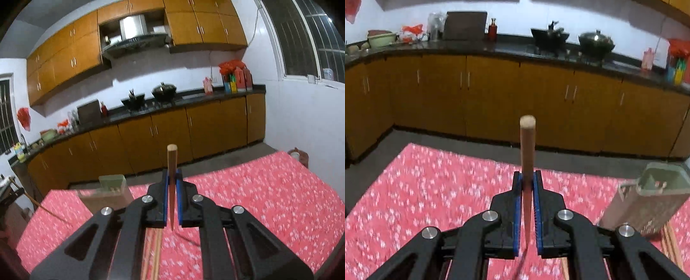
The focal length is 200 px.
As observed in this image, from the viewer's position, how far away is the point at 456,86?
4.475 feet

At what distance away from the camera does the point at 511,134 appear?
155.1 cm

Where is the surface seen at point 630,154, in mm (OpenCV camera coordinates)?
(1036, 144, 1590)

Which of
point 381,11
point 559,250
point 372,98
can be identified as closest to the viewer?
point 559,250

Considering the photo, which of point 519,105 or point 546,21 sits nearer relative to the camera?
point 519,105

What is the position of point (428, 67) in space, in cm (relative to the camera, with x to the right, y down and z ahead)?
(-67.3, -53.4, 129.9)

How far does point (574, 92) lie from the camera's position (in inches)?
52.18

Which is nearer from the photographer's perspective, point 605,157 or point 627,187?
point 627,187

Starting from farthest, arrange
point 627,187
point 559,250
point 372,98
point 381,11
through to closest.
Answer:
point 381,11, point 372,98, point 627,187, point 559,250

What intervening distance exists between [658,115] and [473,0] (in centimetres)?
198.2

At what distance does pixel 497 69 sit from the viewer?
128.0 centimetres

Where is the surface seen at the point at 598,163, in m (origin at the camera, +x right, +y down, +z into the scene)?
(0.669, 0.203, 1.547)

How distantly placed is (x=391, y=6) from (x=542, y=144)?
7.413ft

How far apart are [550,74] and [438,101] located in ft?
2.880

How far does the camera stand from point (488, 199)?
367mm

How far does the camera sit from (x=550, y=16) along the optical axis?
1.521 metres

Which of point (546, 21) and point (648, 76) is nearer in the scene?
point (648, 76)

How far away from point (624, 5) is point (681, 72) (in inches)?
35.32

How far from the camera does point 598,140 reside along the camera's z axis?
5.001ft

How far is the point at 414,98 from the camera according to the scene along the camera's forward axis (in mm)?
1443

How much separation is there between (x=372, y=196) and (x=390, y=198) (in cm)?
4.5

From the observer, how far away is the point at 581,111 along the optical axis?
1396 millimetres

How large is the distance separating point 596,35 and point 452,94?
3.995 feet
